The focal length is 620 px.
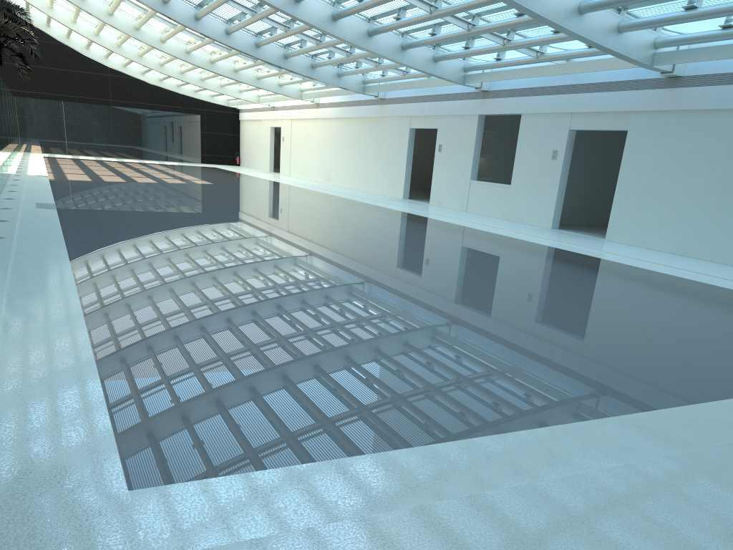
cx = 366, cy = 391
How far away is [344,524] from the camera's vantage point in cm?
252

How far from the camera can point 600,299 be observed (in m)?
7.59

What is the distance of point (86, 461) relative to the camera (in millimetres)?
2906

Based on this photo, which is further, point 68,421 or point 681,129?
point 681,129

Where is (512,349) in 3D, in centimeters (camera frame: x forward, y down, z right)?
(524, -35, 122)

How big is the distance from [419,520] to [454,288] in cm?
530

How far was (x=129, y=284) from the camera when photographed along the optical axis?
21.0ft

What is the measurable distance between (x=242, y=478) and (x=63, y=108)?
120 ft

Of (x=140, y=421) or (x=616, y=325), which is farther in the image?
(x=616, y=325)

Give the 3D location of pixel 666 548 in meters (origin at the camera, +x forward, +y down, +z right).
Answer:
(2.54, 0.64, 1.22)

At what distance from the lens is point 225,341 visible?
15.9ft

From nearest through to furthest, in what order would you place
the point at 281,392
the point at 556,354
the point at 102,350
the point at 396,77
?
the point at 281,392, the point at 102,350, the point at 556,354, the point at 396,77

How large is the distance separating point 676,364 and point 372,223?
9.46 m

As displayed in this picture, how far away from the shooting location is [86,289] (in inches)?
238

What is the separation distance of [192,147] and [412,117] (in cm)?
1984

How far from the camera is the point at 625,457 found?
11.1ft

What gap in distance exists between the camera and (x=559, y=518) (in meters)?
2.69

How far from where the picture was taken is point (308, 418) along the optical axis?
3.59 meters

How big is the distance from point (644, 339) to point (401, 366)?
2.76 meters

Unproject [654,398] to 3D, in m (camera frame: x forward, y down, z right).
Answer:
(4.37, 0.05, 2.02)

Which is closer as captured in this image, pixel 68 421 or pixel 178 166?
pixel 68 421

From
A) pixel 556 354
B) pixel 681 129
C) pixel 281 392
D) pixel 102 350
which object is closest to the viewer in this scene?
pixel 281 392

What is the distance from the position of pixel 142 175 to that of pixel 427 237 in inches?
600
